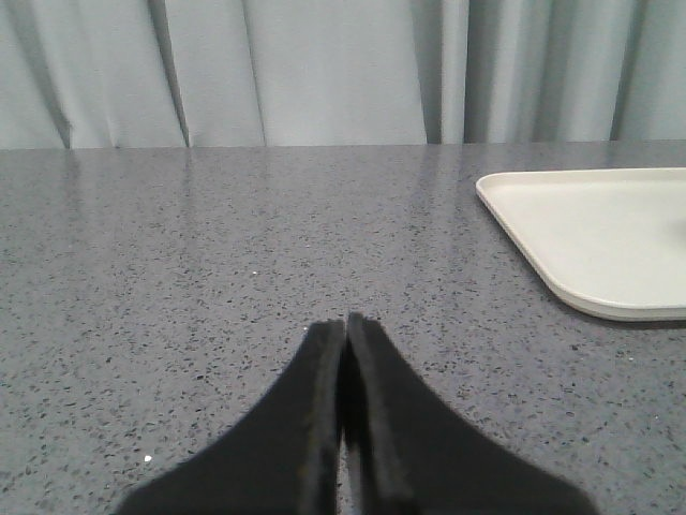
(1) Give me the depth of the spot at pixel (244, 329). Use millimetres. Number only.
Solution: 269
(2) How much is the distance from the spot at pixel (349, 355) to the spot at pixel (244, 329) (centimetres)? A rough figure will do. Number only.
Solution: 17
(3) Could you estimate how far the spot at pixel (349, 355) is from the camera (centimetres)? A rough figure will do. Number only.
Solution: 10
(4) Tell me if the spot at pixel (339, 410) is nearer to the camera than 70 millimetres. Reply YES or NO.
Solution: NO
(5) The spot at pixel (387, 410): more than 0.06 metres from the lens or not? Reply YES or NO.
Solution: YES
